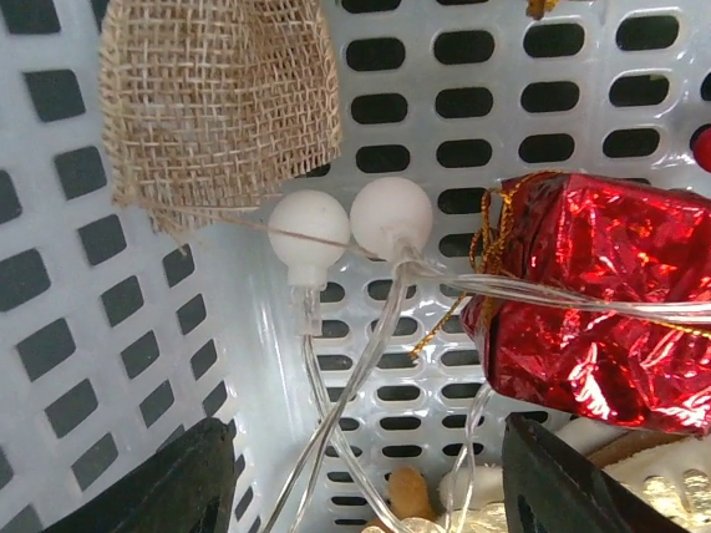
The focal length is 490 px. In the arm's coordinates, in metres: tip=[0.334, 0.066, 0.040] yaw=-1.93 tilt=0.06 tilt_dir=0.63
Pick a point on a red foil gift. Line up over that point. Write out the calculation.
Red foil gift: at (605, 239)
Spot straight below the gripper: (377, 367)
Error right in the image: about 0.033 m
Error up in the image: about 0.046 m
Image right, in the arm's axes = (cos(yaw), sin(yaw)) = (cos(-1.93), sin(-1.93)) = (-0.352, -0.936)
Image up, in the arm's axes = (-sin(yaw), cos(yaw)) = (0.936, -0.352)
Move = error right * image right + error up * image up = 0.033 * (-0.352, -0.936) + 0.046 * (0.936, -0.352) = (0.031, -0.047) m
New position = tip + move = (0.334, 0.066) + (0.031, -0.047) = (0.365, 0.019) m
Length of the move = sqrt(0.031^2 + (-0.047)^2) = 0.056 m
Already lined up (within 0.02 m)? 0.056 >= 0.02, so no
